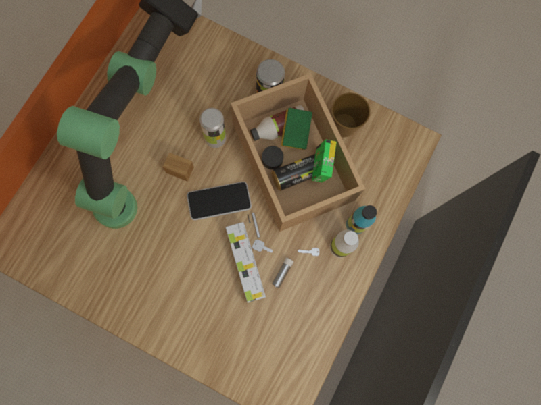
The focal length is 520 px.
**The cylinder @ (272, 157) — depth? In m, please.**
around 1.25 m

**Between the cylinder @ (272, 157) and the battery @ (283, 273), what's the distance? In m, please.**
around 0.28 m

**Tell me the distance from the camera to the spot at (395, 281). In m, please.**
around 1.85 m

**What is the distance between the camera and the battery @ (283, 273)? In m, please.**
around 1.20 m

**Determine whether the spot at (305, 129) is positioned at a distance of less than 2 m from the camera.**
yes

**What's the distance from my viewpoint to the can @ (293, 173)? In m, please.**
around 1.22 m

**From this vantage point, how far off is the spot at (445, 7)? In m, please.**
around 2.26 m

